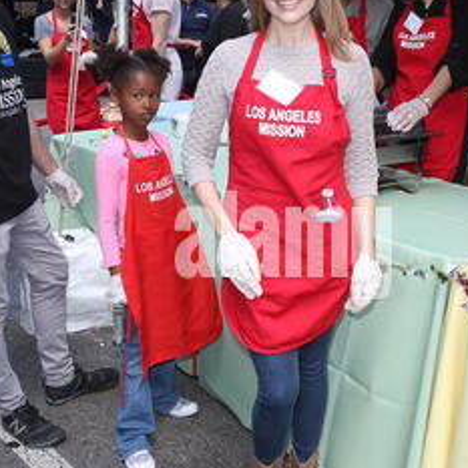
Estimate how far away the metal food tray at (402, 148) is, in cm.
287.9
